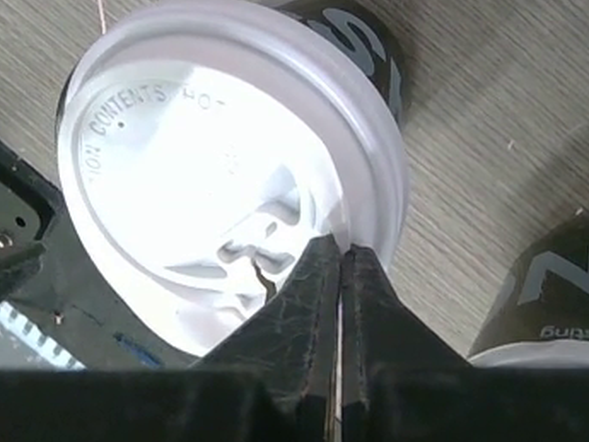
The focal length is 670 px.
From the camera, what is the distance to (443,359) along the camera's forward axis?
0.280ft

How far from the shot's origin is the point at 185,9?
0.453ft

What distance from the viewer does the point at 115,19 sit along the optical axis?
10.67 inches

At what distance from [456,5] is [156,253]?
4.88 inches

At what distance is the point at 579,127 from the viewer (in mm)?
214

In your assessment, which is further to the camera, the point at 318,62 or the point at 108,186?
the point at 108,186

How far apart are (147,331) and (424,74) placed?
0.217 meters

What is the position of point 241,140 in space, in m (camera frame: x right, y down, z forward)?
(-0.011, -0.017, 0.139)

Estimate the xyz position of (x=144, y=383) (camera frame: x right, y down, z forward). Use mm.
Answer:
(-8, 8, 35)

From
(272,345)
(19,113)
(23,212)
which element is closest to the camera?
(272,345)

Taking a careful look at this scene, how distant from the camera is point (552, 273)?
7.81 inches

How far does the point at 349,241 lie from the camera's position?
5.41 inches

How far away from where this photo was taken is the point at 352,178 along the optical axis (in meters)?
0.133

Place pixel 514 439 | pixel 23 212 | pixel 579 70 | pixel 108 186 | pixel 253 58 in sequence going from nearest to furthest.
pixel 514 439 < pixel 253 58 < pixel 108 186 < pixel 579 70 < pixel 23 212

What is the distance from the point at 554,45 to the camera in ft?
0.668

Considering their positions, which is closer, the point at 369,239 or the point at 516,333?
the point at 369,239

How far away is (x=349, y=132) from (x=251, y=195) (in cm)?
2.8

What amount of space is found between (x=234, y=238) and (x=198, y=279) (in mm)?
16

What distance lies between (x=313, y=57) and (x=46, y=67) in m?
0.207

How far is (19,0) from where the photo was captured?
287 millimetres

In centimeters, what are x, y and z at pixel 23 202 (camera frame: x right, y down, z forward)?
(-13.4, -1.0, 34.3)

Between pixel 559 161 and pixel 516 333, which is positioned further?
pixel 559 161

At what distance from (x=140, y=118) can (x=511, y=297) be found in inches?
4.79
